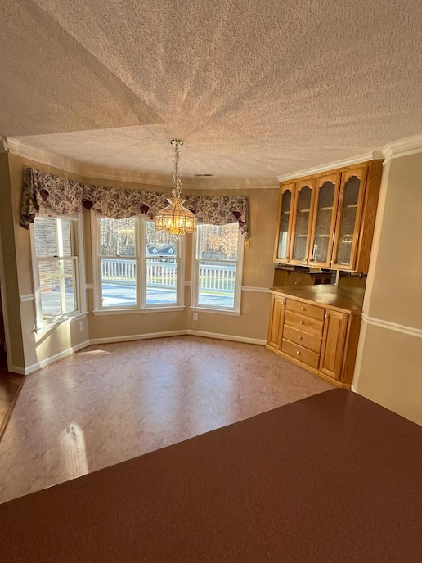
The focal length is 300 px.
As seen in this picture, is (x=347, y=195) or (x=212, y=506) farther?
(x=347, y=195)

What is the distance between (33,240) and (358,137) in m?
3.24

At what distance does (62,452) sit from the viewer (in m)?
2.01

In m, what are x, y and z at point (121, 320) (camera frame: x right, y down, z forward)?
(-1.30, 0.58, 4.28)

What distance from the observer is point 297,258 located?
12.5 feet

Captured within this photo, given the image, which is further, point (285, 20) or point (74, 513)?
point (285, 20)

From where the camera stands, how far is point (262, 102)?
1879mm

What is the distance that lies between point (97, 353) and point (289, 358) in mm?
2499

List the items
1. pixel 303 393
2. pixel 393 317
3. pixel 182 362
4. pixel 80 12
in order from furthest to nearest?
pixel 182 362, pixel 303 393, pixel 393 317, pixel 80 12

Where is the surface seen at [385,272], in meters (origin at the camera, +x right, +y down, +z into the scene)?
(1.52, -0.07, 2.61)

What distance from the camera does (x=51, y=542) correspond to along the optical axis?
39 centimetres

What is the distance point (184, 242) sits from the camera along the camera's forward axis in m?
4.41

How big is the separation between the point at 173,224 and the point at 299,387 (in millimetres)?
2131

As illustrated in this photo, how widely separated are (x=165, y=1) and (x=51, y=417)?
2.76 metres

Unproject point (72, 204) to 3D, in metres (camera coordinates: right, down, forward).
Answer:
(-1.64, -0.89, 3.55)

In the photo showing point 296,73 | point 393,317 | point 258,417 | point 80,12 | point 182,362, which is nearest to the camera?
point 258,417

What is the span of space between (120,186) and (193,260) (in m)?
1.43

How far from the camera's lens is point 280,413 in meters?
0.73

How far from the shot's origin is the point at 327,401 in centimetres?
78

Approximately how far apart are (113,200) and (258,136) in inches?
85.8

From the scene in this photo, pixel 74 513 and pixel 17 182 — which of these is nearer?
pixel 74 513

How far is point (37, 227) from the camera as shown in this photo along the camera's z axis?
324 cm

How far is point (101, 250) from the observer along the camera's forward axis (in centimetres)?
406
